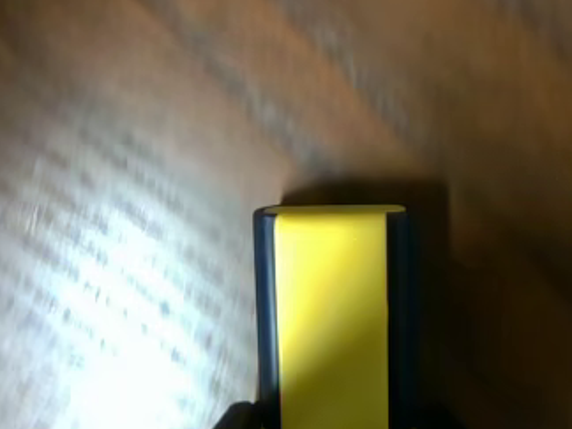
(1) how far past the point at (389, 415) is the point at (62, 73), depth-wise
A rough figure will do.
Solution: ~2 centimeters
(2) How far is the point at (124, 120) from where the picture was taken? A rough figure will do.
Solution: ~10 centimeters
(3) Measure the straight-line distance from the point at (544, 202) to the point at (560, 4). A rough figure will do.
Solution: ~3 centimeters
